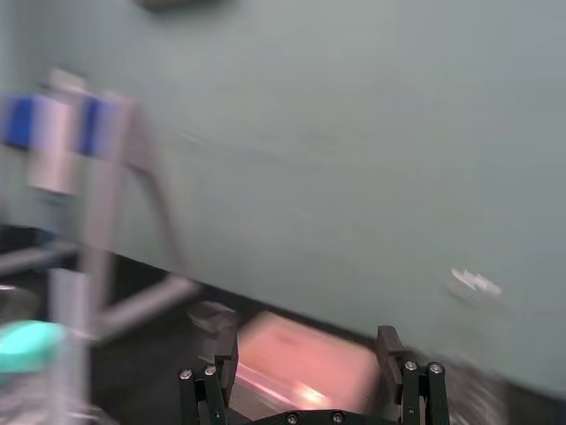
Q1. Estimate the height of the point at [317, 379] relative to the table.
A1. 5.1 centimetres

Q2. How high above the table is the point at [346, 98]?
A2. 27.3 centimetres

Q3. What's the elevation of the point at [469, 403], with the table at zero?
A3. 6.2 centimetres

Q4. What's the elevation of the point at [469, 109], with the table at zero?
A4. 26.0 centimetres

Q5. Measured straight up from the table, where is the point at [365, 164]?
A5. 15.7 centimetres

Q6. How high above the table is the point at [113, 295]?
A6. 0.0 centimetres

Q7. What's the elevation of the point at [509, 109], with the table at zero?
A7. 26.1 centimetres

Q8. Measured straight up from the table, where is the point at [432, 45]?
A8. 35.5 centimetres

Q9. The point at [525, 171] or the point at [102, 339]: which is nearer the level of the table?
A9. the point at [102, 339]

